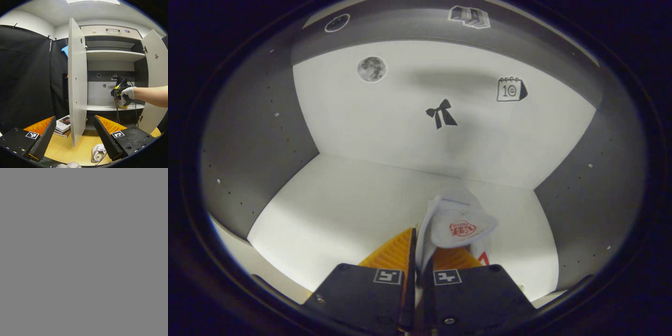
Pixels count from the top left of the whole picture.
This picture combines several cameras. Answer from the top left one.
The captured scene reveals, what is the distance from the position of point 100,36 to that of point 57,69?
725 millimetres

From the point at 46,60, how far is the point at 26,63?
28.3cm

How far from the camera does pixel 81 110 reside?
1.020 ft

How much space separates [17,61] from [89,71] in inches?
30.07

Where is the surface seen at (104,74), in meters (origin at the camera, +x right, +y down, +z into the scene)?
(0.187, -0.095, 0.674)

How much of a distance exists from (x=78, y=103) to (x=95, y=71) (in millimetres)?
483

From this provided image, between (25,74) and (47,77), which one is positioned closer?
(25,74)

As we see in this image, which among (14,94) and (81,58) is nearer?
(81,58)

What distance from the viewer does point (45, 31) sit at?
3.150 ft

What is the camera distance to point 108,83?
0.67 meters

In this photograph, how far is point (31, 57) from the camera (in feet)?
2.12

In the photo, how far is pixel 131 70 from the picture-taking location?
617mm

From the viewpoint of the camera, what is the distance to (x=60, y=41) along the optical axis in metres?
0.90

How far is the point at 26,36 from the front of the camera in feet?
1.61

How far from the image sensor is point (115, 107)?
1.493 feet

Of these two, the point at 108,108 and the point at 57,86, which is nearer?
the point at 108,108

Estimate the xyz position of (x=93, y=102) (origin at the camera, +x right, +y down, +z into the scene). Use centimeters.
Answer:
(10.0, 20.4, 71.0)
